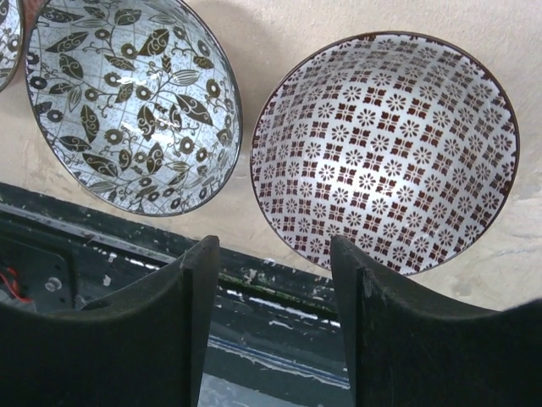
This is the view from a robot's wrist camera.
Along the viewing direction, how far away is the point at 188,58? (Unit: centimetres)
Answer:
It's 18.9 centimetres away.
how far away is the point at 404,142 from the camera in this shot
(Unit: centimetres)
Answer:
The depth is 18.5 centimetres.
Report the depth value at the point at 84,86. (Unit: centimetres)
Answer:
Around 19.1 centimetres.
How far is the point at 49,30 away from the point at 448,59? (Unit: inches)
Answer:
Straight line: 7.2 inches.
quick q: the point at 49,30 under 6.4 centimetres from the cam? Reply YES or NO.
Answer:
NO
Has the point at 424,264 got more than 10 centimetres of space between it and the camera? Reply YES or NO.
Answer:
YES
